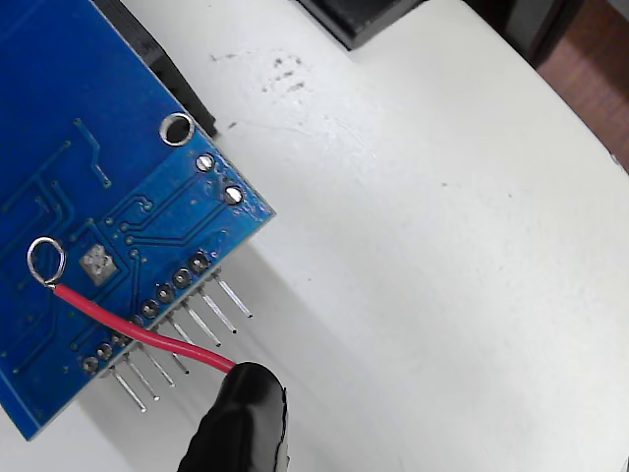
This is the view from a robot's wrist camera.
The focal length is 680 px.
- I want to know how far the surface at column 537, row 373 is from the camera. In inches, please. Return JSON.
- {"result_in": 6.5}
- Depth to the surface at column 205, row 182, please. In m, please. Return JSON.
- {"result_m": 0.120}
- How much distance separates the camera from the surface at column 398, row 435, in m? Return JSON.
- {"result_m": 0.163}
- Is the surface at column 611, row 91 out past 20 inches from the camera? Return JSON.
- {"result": false}
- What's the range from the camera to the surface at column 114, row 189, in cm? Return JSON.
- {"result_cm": 11.8}
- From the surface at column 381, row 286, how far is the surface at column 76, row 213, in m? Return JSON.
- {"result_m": 0.080}
